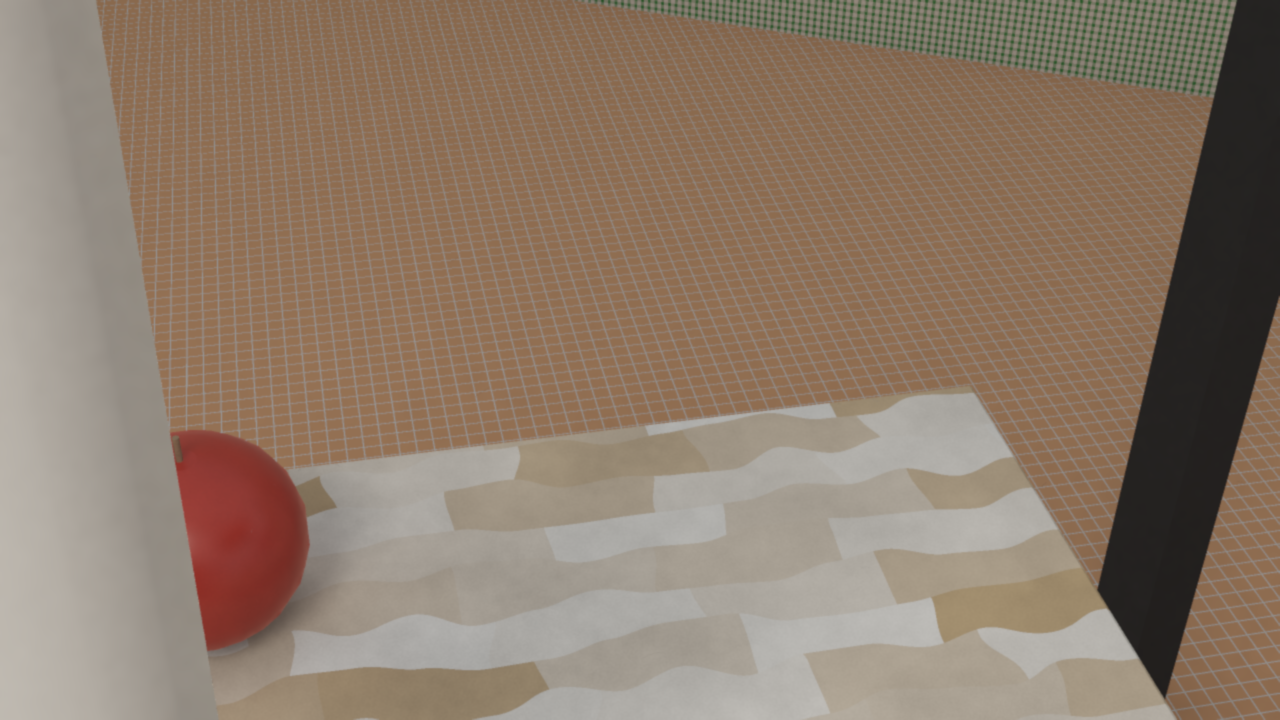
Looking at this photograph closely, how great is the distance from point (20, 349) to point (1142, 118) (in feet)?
8.343

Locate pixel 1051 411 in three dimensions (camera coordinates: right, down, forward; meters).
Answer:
(0.483, 0.060, 1.989)

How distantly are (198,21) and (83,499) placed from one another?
2727 millimetres

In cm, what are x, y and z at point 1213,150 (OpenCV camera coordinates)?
(43.3, -15.8, 127.9)

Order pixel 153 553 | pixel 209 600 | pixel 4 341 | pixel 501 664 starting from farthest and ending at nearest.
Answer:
pixel 501 664, pixel 209 600, pixel 153 553, pixel 4 341

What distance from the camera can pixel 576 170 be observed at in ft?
7.981

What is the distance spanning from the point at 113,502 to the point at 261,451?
1.261 ft

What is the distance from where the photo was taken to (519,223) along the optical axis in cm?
231.3

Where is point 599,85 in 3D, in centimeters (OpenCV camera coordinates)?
(-6.3, -42.9, 264.9)

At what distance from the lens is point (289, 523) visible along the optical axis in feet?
1.979

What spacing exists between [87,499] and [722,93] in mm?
2445

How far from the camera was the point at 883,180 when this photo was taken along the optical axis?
242.2cm

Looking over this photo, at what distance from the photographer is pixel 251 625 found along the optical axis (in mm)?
602

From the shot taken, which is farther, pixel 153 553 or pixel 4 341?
pixel 153 553

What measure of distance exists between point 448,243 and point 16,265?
207.2cm

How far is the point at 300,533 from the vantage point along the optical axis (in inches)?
24.04

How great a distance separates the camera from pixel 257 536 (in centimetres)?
59.0

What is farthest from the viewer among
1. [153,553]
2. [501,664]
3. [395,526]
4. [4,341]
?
[395,526]

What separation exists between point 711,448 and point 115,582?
49.0 centimetres

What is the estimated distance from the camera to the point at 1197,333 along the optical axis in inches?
52.49

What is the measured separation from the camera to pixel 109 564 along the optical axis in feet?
0.800

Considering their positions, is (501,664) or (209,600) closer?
(209,600)

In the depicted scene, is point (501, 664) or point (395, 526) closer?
point (501, 664)
